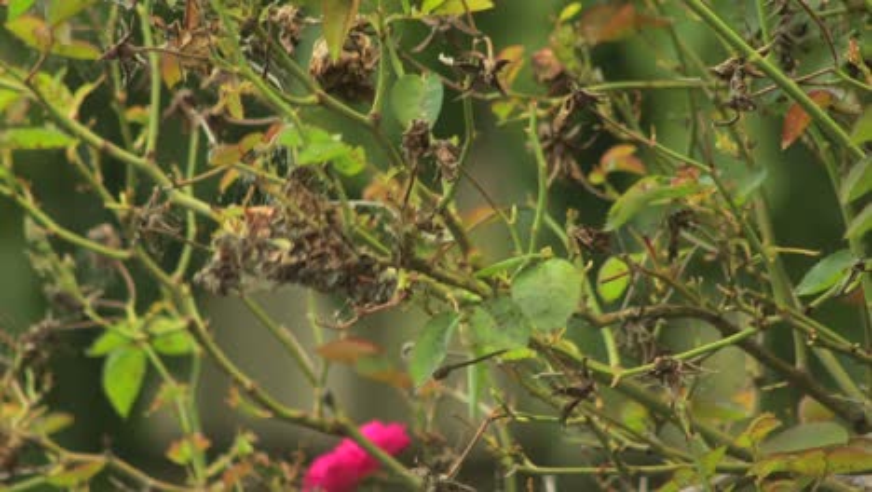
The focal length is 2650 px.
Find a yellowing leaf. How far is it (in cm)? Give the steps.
Location: (802, 118)
Endpoints: (781, 148), (826, 92)
Size in the image = sqrt((826 - 781)**2 + (148 - 92)**2) = 72 px
True size ~ 2.7 cm
Depth = focal length * true size / size in the image = 2650 * 2.7 / 72 = 99.4 cm
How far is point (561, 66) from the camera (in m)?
1.187
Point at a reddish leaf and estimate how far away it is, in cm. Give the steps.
Location: (347, 349)
Endpoints: (317, 351), (381, 349)
Size in the image = sqrt((381 - 317)**2 + (351 - 349)**2) = 64 px
True size ~ 3.1 cm
Depth = focal length * true size / size in the image = 2650 * 3.1 / 64 = 128.4 cm
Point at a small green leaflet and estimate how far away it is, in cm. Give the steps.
Location: (805, 437)
Endpoints: (761, 446), (846, 431)
Size in the image = sqrt((846 - 761)**2 + (446 - 431)**2) = 86 px
True size ~ 3.4 cm
Depth = focal length * true size / size in the image = 2650 * 3.4 / 86 = 104.8 cm
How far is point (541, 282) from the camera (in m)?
0.947
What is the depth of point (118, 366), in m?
1.362
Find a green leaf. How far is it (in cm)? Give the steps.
Location: (647, 198)
Endpoints: (608, 215), (697, 183)
Size in the image = sqrt((697 - 608)**2 + (215 - 183)**2) = 95 px
True size ~ 3.7 cm
Depth = focal length * true size / size in the image = 2650 * 3.7 / 95 = 103.2 cm
